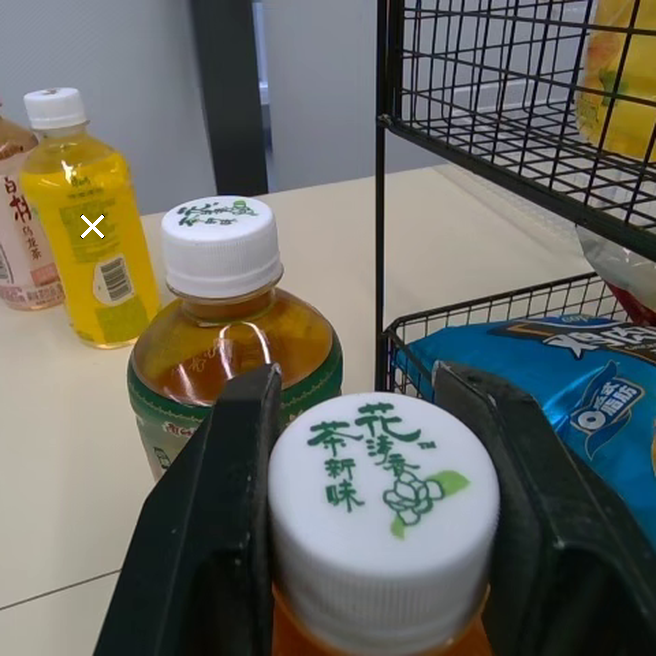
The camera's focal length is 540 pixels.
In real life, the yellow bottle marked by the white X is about 154 mm long.
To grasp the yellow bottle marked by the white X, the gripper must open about 53 mm.
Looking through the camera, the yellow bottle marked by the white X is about 302 mm away.
